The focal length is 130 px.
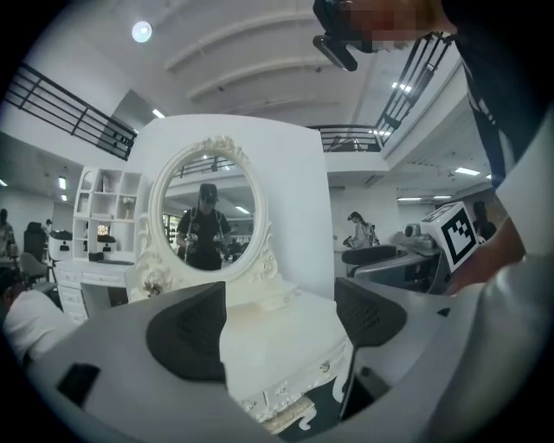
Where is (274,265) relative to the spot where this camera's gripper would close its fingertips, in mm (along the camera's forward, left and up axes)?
(564, 22, -197)

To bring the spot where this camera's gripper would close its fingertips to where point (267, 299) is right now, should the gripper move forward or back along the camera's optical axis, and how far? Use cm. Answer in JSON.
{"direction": "forward", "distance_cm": 40.6}

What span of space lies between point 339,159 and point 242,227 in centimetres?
258.5

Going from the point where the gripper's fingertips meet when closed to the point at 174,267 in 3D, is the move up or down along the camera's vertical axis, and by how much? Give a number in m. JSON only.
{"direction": "down", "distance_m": 0.141}

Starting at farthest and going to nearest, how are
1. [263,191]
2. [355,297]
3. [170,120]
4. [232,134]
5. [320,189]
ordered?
[170,120] > [232,134] > [320,189] > [263,191] > [355,297]

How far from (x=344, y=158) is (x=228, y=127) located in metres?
2.25

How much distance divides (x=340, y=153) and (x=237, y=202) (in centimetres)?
262.4

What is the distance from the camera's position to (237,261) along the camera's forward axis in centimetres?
60.4

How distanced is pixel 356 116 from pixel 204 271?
18.489ft

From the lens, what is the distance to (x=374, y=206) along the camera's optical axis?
3.39m

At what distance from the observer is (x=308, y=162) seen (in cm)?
101.8

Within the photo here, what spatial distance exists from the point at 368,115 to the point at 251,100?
416.5 centimetres

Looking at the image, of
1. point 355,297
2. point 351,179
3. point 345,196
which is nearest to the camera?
point 355,297

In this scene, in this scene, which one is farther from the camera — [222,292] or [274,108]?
[274,108]

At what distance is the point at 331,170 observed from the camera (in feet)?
7.96

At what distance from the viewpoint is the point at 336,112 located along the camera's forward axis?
4106mm

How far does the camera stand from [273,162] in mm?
1035

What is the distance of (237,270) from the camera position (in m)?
0.57

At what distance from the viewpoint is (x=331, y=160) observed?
95.89 inches

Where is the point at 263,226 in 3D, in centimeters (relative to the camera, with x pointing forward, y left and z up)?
(68.6, 7.4, -4.1)

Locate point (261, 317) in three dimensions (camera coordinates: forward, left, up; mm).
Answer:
(455, 64, -406)

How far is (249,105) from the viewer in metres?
3.89

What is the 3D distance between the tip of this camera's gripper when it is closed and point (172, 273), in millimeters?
540

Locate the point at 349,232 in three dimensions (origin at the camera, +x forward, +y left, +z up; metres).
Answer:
(3.342, -1.985, -0.383)

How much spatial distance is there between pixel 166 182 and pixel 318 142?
45.98 inches

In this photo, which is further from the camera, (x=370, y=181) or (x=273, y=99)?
(x=273, y=99)
